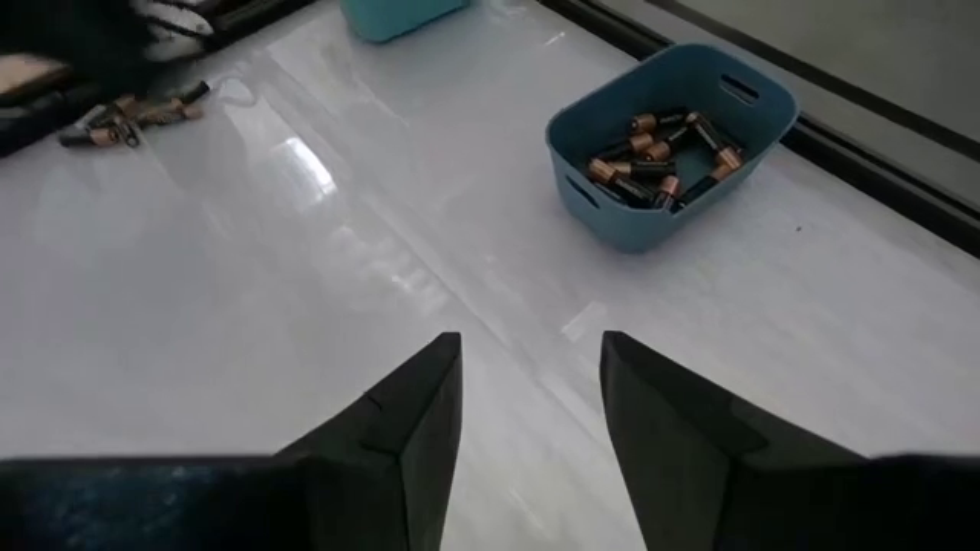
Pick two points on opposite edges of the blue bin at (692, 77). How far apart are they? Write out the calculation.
True size ~ 16.1 cm
Opposite edges: (567, 206), (758, 73)
Size in the image = sqrt((758 - 567)**2 + (206 - 73)**2) = 233 px
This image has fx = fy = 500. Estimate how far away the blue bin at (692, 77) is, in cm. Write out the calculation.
Distance from the camera = focal length * true size / size in the image = 500 * 16.1 / 233 = 34.5 cm
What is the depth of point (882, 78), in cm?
156.7
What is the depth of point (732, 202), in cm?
35.5
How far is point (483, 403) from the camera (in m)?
0.298
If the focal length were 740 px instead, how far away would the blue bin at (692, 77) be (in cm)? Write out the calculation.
Distance from the camera = focal length * true size / size in the image = 740 * 16.1 / 233 = 51.1 cm
